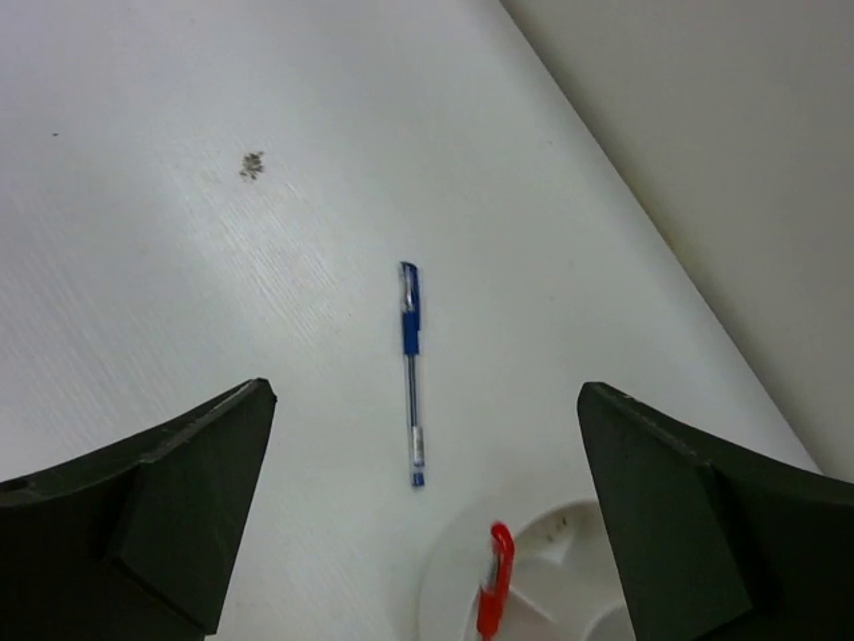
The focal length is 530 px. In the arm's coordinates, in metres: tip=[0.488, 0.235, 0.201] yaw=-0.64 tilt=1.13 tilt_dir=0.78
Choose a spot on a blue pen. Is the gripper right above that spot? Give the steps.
Blue pen: at (410, 334)
Spot straight below the gripper: (330, 425)
Offset right in the picture: about 0.051 m
Offset up in the picture: about 0.062 m
Picture right, in the arm's axes = (cos(yaw), sin(yaw)) = (cos(-0.64), sin(-0.64)) = (0.802, -0.597)
Picture up, in the arm's axes = (-sin(yaw), cos(yaw)) = (0.597, 0.802)
Move = offset right * picture right + offset up * picture up = 0.051 * (0.802, -0.597) + 0.062 * (0.597, 0.802) = (0.078, 0.019) m
Goal = tip + move = (0.488, 0.235) + (0.078, 0.019) = (0.566, 0.254) m
Length of the move = sqrt(0.078^2 + 0.019^2) = 0.080 m
Lined up (within 0.02 m)? 0.080 >= 0.02, so no
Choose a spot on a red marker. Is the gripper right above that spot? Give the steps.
Red marker: at (493, 581)
Spot straight below the gripper: (330, 425)
Offset right in the picture: about 0.066 m
Offset up in the picture: about -0.075 m
Picture right, in the arm's axes = (cos(yaw), sin(yaw)) = (cos(-0.64), sin(-0.64)) = (0.802, -0.597)
Picture up, in the arm's axes = (-sin(yaw), cos(yaw)) = (0.597, 0.802)
Move = offset right * picture right + offset up * picture up = 0.066 * (0.802, -0.597) + (-0.075) * (0.597, 0.802) = (0.008, -0.100) m
Goal = tip + move = (0.488, 0.235) + (0.008, -0.100) = (0.496, 0.135) m
Length of the move = sqrt(0.008^2 + (-0.100)^2) = 0.100 m
Lined up (within 0.02 m)? 0.100 >= 0.02, so no
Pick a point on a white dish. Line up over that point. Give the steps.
White dish: at (447, 586)
Spot straight below the gripper: (330, 425)
Offset right in the picture: about 0.078 m
Offset up in the picture: about -0.098 m
Picture right, in the arm's axes = (cos(yaw), sin(yaw)) = (cos(-0.64), sin(-0.64)) = (0.802, -0.597)
Picture up, in the arm's axes = (-sin(yaw), cos(yaw)) = (0.597, 0.802)
Move = offset right * picture right + offset up * picture up = 0.078 * (0.802, -0.597) + (-0.098) * (0.597, 0.802) = (0.004, -0.125) m
Goal = tip + move = (0.488, 0.235) + (0.004, -0.125) = (0.492, 0.110) m
Length of the move = sqrt(0.004^2 + (-0.125)^2) = 0.125 m
Already lined up (within 0.02 m)? 0.125 >= 0.02, so no
